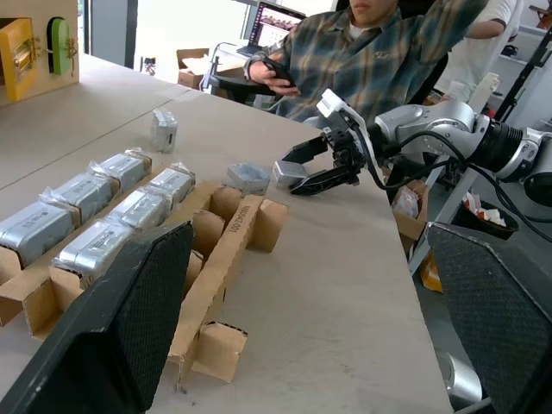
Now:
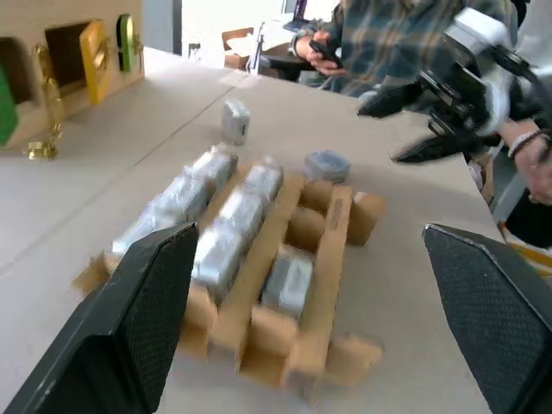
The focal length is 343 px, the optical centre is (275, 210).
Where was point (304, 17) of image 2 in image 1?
[259, 44]
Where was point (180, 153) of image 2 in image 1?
[101, 156]
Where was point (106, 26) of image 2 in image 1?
[35, 26]
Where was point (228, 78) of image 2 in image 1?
[169, 92]
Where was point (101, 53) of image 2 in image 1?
[25, 52]
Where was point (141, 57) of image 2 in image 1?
[75, 61]
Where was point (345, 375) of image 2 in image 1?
[220, 366]
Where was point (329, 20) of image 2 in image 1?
[278, 48]
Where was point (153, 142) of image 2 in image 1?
[74, 144]
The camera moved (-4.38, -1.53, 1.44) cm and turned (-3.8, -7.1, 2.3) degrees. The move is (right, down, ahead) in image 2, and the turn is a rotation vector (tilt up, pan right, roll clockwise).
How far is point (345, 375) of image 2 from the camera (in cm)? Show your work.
Match in image 1: (220, 366)
Lens distortion: small
Without the rotation = (220, 366) rotated by (3.8, 7.1, -2.3) degrees = (269, 339)
Shift in x = 269 − 345 = -76 px
Pixels from centre = 269 − 275 = -6 px
Depth = (focal length × move right − pixels from centre × move ahead) / shift = (343 × (-4.38) − (-6) × 1.44) / (-76) = (-1502.34 − (-8.64)) / (-76) = -1493.7 / (-76) = 19.7 cm
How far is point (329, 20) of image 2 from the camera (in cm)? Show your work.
Match in image 1: (278, 48)
Lens distortion: small
Without the rotation = (278, 48) rotated by (3.8, 7.1, -2.3) degrees = (314, 17)
Shift in x = 314 − 329 = -15 px
Pixels from centre = 314 − 275 = 39 px
Depth = (focal length × move right − pixels from centre × move ahead) / shift = (343 × (-4.38) − 39 × 1.44) / (-15) = (-1502.34 − 56.16) / (-15) = -1558.5 / (-15) = 103.9 cm
